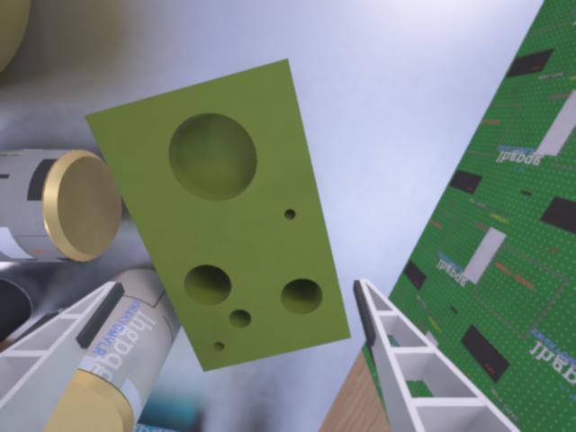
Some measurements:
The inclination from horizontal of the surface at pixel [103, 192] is 90°.
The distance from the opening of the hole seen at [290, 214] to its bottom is 11 mm.
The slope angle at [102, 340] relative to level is 90°.
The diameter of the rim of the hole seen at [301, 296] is 28 mm.
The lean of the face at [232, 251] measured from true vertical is 90°.
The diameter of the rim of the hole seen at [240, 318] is 15 mm.
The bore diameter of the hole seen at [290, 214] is 7 mm.
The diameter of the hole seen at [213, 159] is 49 mm.
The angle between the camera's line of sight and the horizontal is 71°.
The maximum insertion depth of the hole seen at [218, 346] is 6 mm.
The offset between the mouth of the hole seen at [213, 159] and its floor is 17 mm.
